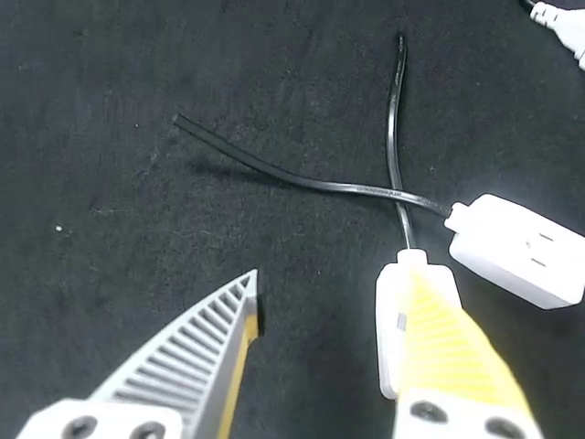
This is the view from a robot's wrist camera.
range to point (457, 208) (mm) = 175
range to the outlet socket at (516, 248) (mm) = 165
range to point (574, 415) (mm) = 163
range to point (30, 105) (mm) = 206
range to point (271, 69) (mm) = 217
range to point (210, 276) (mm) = 178
